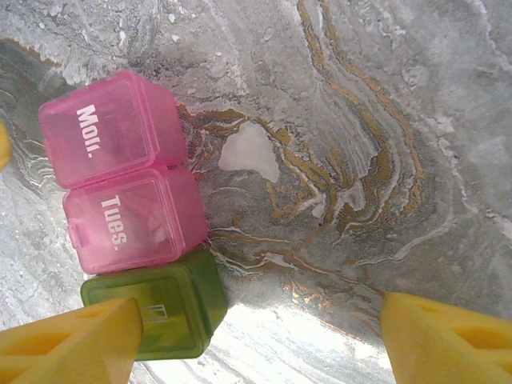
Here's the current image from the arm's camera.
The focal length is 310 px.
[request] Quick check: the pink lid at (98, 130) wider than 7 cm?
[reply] No
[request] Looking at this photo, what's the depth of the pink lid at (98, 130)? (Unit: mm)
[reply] 93
